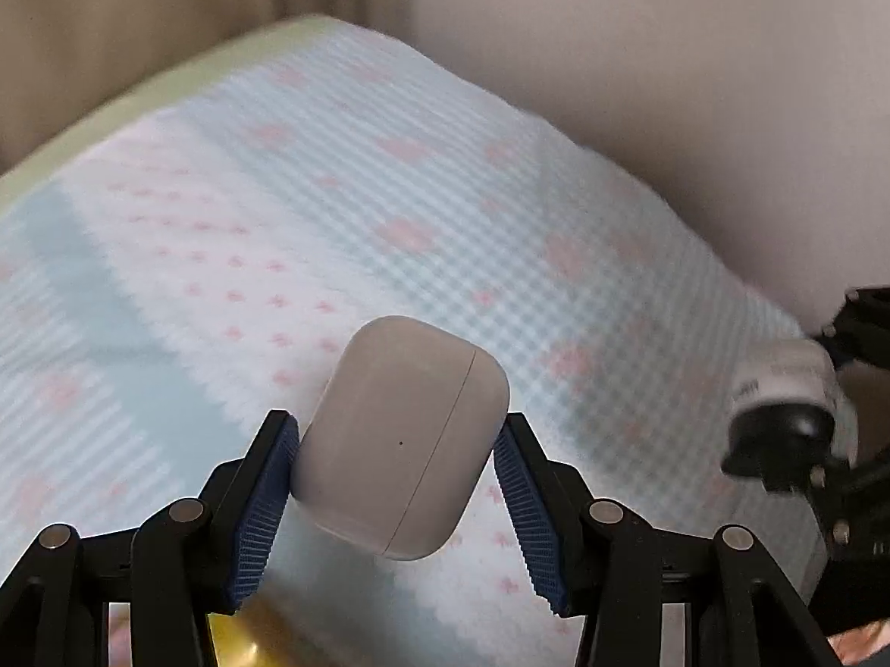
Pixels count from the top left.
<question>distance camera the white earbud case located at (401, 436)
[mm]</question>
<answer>96 mm</answer>
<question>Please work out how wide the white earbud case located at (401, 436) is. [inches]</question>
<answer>1.5 in</answer>
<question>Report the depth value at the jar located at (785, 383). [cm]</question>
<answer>16.0 cm</answer>
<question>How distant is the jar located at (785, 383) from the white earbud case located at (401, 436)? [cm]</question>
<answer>19.1 cm</answer>
